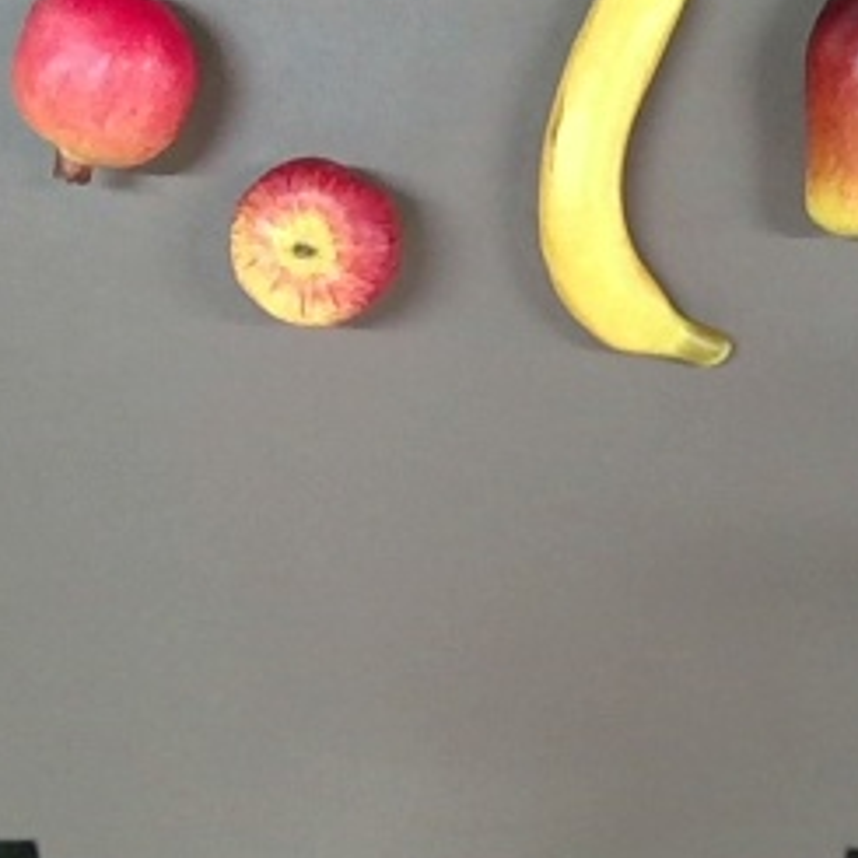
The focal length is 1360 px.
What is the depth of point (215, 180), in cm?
62.9
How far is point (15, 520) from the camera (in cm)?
66.2
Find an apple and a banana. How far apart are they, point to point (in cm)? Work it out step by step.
Apple: pixel (316, 236), depth ≈ 56.7 cm
Banana: pixel (597, 267), depth ≈ 59.0 cm
Gap in the image plane ≈ 11.8 cm
Depth gap = 59.0 − 56.7 = 2.3 cm
Distance = √(gap in the image plane² + depth gap²) = √(11.8² + 2.3²) = 12.0 cm
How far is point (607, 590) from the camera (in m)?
0.65
